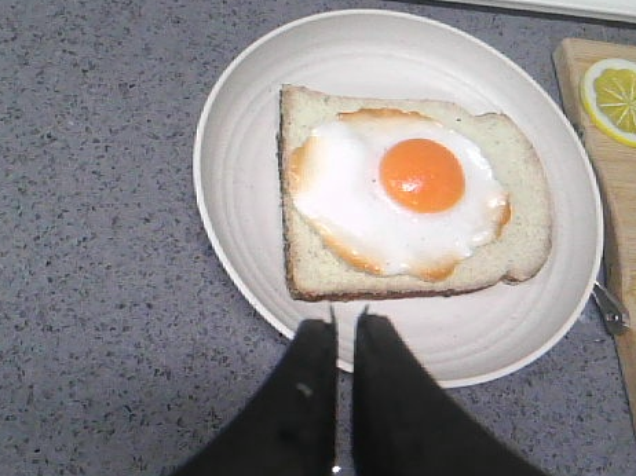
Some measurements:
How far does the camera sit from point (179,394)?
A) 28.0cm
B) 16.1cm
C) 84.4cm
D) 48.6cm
A

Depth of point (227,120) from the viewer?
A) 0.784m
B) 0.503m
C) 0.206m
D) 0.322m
D

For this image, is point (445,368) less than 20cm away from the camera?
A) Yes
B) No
B

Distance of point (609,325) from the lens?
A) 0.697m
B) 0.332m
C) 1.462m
B

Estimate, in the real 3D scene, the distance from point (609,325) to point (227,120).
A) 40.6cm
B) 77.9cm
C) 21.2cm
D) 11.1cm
C

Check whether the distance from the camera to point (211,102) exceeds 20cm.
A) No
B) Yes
B

